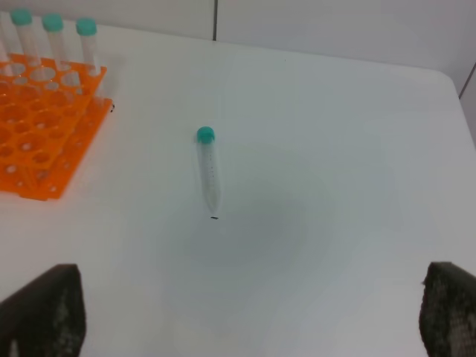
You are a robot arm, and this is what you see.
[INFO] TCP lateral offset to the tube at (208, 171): 0.026 meters to the left
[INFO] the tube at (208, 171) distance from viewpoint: 0.519 meters
